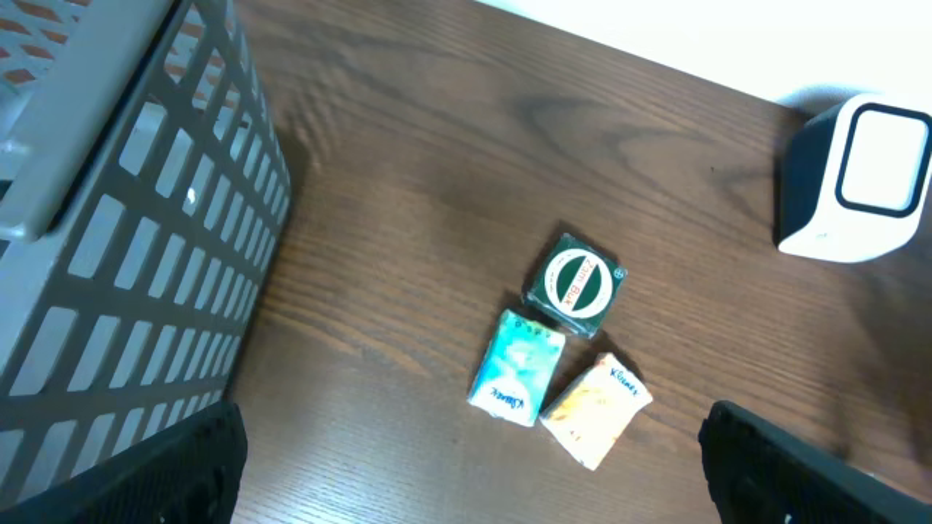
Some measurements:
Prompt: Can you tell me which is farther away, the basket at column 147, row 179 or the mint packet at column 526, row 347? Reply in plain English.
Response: Measured from the camera, the farther of the basket at column 147, row 179 and the mint packet at column 526, row 347 is the mint packet.

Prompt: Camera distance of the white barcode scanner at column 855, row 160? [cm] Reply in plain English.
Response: From where the picture was taken, the white barcode scanner at column 855, row 160 is about 37.1 cm away.

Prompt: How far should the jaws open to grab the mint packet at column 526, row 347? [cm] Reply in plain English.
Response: Measured across, the mint packet at column 526, row 347 comes to 5.0 cm.

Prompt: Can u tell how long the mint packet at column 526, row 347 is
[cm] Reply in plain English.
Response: The true length of the mint packet at column 526, row 347, not its pixel size, is 7.6 cm.

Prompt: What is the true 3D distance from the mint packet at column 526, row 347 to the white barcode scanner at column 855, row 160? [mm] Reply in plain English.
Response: The direct distance between the mint packet at column 526, row 347 and the white barcode scanner at column 855, row 160 works out to 301 mm.

